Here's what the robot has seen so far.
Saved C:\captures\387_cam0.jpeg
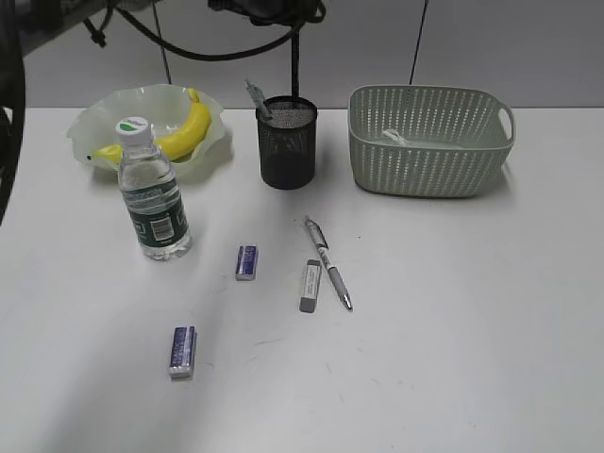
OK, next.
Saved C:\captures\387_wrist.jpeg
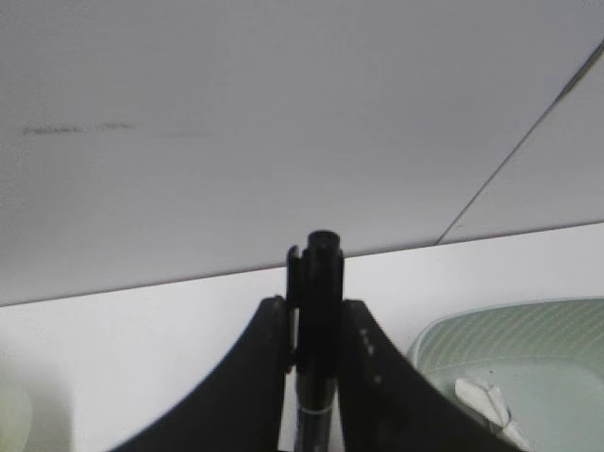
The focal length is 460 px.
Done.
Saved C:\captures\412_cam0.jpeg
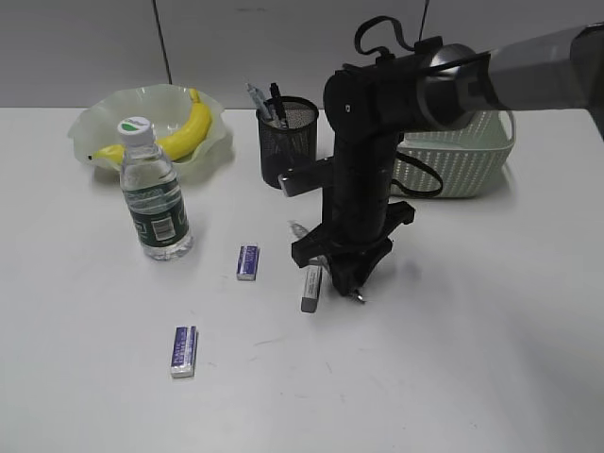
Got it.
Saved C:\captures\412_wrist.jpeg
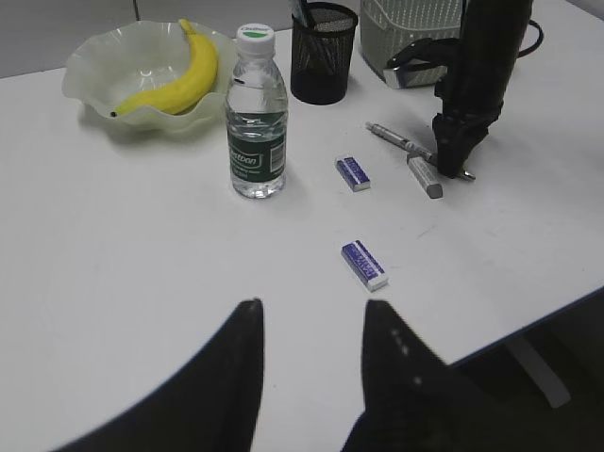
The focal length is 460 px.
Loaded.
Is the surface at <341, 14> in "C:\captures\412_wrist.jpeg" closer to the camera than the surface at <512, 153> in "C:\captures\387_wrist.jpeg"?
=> no
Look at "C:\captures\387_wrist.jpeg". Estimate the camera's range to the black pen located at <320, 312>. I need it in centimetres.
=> 10.6 centimetres
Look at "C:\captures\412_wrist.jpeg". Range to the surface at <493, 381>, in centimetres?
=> 107.6 centimetres
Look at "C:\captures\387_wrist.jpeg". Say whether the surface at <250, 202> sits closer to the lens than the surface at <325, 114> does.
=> no
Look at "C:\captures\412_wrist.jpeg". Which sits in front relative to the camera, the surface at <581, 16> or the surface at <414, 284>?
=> the surface at <414, 284>
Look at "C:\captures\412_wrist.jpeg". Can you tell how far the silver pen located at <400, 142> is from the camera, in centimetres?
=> 55.8 centimetres
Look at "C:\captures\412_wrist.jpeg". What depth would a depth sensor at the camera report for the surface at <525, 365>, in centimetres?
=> 106.3 centimetres
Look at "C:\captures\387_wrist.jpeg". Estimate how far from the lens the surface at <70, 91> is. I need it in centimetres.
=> 18.6 centimetres
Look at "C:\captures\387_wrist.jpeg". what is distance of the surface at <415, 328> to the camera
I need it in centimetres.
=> 35.2 centimetres
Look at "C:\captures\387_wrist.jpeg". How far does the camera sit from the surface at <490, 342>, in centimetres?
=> 31.3 centimetres
